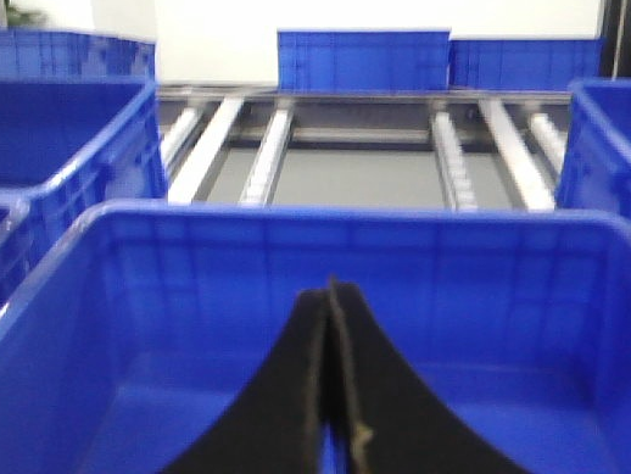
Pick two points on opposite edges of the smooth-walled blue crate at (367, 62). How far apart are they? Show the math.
Actual span ≈ 38.9 cm
Edge pixels: (279, 62), (446, 62)
Span in the image = 446 - 279 = 167 px
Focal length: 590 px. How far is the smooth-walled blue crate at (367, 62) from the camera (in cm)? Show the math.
Distance = focal length * actual span / span in the image = 590 * 38.9 / 167 = 137.4 cm
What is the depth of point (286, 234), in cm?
47.6
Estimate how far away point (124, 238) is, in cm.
49.1
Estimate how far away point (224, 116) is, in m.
1.043
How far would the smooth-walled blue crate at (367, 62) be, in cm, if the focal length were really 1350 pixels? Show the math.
Distance = focal length * actual span / span in the image = 1350 * 38.9 / 167 = 314.5 cm
